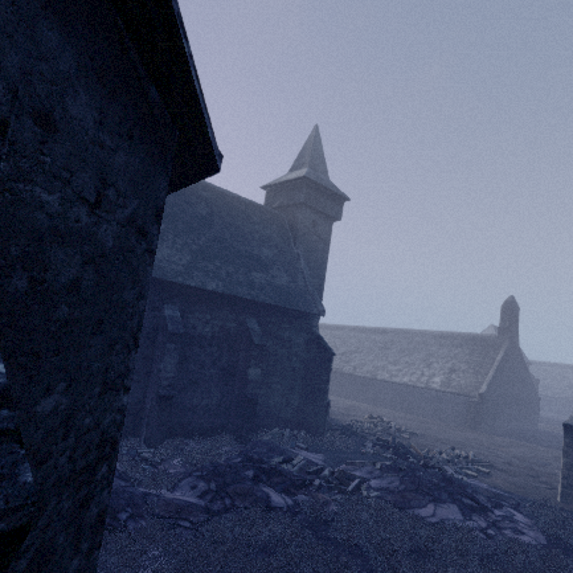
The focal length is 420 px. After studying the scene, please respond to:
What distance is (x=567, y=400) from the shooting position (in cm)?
7070

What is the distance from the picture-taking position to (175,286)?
18.8 metres

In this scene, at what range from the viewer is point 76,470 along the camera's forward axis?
13.3ft

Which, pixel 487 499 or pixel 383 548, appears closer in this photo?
pixel 383 548

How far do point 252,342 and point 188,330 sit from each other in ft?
10.0

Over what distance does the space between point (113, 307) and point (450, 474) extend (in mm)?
17259

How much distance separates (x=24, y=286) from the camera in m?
2.93

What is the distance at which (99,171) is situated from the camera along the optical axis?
375 centimetres

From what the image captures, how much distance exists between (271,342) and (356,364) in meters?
29.2

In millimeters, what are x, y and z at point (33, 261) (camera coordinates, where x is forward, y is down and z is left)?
(3000, -174, 1756)

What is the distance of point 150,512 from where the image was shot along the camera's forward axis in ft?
33.7

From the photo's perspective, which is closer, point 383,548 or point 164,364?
point 383,548

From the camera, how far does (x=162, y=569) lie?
8.06 metres

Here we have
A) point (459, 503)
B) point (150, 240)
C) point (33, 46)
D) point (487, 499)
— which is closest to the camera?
point (33, 46)

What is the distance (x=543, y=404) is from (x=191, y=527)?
3164 inches

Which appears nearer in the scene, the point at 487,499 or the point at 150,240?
the point at 150,240

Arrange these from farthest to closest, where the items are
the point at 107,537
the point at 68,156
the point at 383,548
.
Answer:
1. the point at 383,548
2. the point at 107,537
3. the point at 68,156

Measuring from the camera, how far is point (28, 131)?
2.77 metres

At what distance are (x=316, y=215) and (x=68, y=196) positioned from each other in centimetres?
2496

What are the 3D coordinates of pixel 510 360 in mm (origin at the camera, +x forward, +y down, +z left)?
(40704, 7249, -21888)

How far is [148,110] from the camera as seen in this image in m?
4.61

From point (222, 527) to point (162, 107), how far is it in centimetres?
955

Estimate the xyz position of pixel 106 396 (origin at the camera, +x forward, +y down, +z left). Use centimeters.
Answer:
(451, 116, 190)
